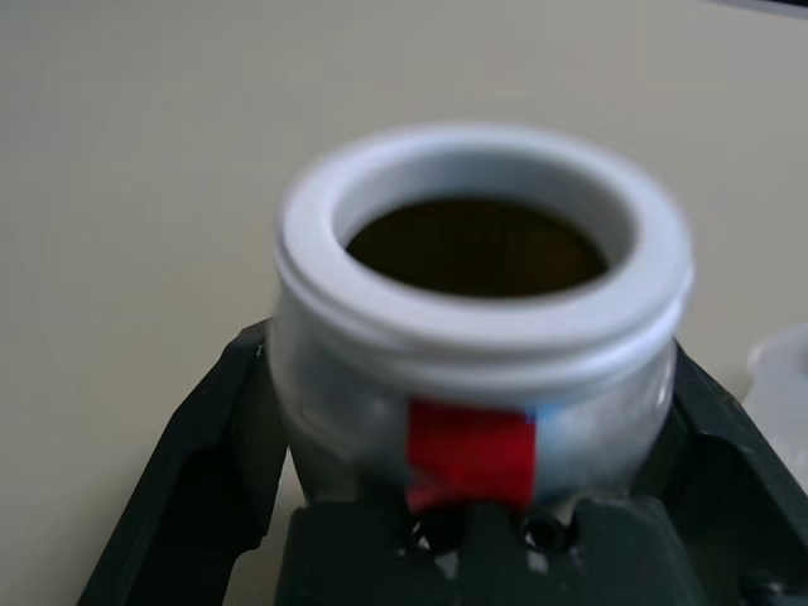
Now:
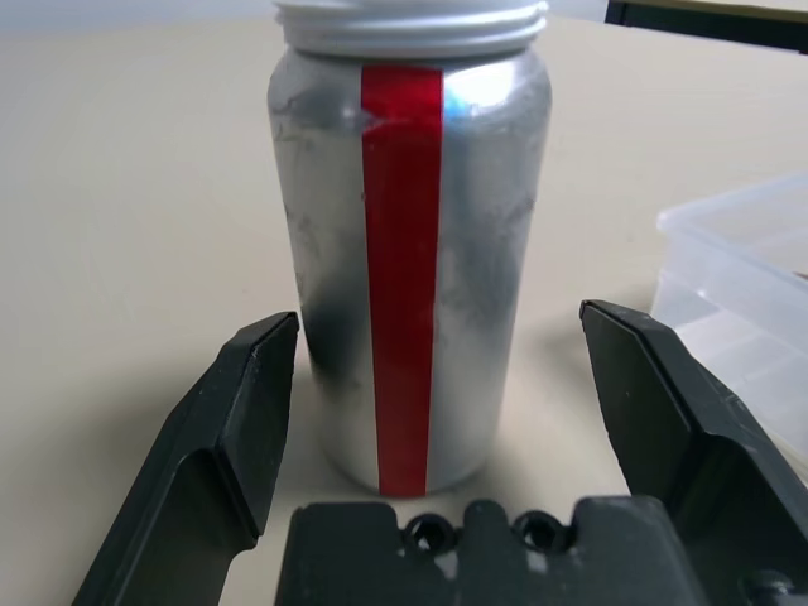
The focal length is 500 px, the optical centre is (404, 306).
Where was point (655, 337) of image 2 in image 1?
on the gripper
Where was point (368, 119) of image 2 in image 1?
moved
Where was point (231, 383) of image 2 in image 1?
on the gripper
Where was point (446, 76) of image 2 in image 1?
moved
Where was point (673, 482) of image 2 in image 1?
on the gripper
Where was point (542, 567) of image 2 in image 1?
on the gripper
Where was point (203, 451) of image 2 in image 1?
on the gripper
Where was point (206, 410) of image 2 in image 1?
on the gripper
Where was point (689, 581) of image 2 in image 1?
on the gripper
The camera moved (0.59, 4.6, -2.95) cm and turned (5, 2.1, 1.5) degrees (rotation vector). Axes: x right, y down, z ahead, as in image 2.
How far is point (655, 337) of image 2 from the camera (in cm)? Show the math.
Match in image 1: it moves with the camera, so can't triangulate
Depth by eye ≈ 9.9 cm
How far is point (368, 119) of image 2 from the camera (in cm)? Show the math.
Match in image 1: it moved, so can't triangulate
Depth by eye ≈ 8.2 cm
